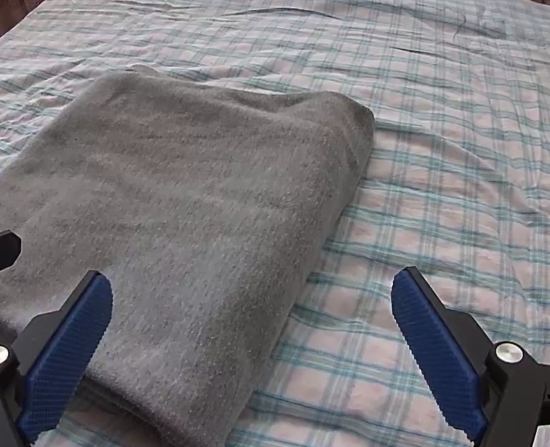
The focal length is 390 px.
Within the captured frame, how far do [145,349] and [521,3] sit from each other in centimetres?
72.8

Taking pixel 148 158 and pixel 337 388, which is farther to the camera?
pixel 148 158

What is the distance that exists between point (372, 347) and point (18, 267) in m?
0.216

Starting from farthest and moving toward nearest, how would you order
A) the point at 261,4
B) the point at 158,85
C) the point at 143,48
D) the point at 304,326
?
the point at 261,4
the point at 143,48
the point at 158,85
the point at 304,326

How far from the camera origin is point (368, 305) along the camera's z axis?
0.245 meters

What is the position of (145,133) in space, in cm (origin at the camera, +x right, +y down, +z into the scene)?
(-9.9, -6.7, 28.3)

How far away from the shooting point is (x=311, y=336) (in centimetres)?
22.6

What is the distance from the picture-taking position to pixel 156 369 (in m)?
0.159

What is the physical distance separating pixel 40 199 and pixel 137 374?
0.160 meters

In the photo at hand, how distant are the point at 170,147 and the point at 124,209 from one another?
62 millimetres

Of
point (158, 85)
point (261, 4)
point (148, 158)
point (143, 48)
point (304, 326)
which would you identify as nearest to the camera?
point (304, 326)

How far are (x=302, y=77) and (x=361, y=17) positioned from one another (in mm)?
189

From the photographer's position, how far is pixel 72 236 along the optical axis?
22.5cm

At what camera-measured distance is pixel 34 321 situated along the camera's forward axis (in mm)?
81

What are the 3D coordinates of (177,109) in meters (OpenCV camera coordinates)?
(-0.078, -0.089, 0.295)

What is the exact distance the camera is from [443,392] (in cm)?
8.0

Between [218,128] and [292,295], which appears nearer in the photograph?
[292,295]

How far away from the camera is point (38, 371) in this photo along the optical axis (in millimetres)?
68

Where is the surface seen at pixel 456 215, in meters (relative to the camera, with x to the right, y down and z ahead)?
(0.144, -0.003, 0.288)

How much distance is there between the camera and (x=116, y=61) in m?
0.458

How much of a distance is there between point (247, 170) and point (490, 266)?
7.47 inches

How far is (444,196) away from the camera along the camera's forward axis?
302mm
